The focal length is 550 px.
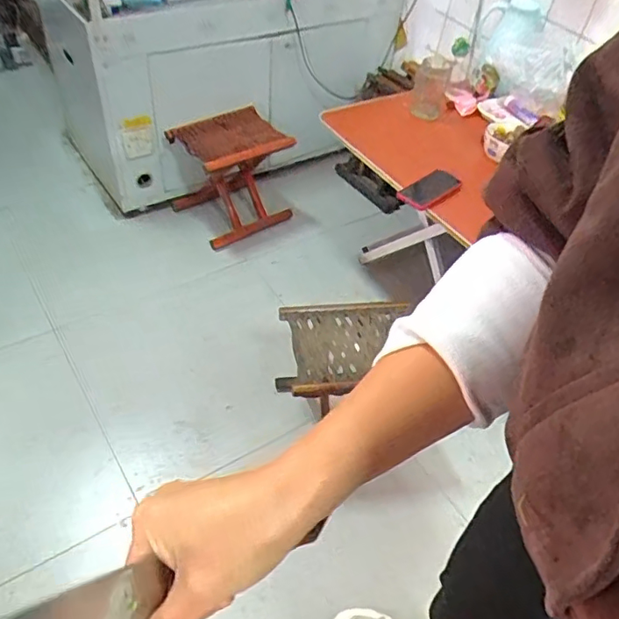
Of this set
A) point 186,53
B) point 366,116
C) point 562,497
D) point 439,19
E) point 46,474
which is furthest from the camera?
point 439,19

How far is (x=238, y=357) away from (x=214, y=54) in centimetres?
88.4

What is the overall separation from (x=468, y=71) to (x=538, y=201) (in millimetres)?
1651

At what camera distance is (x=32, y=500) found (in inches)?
45.78

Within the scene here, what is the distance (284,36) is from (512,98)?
2.331ft

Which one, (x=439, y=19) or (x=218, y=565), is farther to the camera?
(x=439, y=19)

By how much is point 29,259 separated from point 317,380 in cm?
101.3

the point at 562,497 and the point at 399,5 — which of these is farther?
the point at 399,5

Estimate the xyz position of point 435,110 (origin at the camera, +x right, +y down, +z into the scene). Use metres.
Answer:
(0.327, -0.514, 1.440)

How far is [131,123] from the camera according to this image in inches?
61.76

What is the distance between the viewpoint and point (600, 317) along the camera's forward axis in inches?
7.65

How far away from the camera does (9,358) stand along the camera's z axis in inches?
55.49

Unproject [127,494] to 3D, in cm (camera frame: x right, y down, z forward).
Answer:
(-40.0, 40.8, 119.8)

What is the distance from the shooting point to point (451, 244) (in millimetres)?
1454

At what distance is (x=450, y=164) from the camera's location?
1.539 m

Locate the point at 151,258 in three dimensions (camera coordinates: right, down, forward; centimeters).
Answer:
(-46.1, -14.9, 160.8)

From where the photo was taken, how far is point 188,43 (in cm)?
152.4

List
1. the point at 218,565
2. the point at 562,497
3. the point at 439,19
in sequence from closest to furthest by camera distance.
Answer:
the point at 562,497
the point at 218,565
the point at 439,19

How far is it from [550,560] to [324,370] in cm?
90.9

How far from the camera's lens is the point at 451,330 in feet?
0.909

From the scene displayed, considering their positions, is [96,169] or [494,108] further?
[96,169]

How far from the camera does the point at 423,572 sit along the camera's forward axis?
1.090 metres

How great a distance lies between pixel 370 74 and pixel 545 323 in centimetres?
190.4
